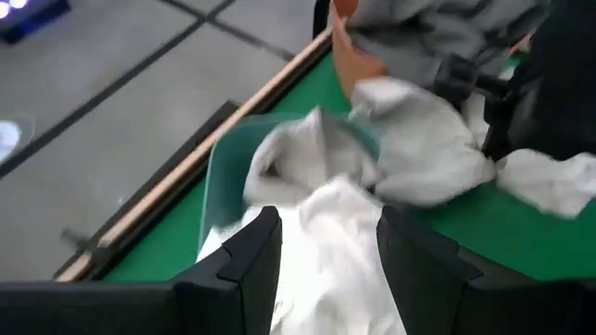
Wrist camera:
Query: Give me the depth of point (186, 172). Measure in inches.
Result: Maybe 17.1 inches.
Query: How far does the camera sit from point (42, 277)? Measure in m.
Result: That's 1.170 metres.
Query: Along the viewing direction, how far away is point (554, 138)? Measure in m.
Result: 0.229 metres.
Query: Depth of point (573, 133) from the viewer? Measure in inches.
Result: The depth is 8.7 inches.
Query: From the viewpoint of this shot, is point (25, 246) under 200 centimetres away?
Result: yes
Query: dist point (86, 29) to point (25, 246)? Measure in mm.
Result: ~1456 millimetres
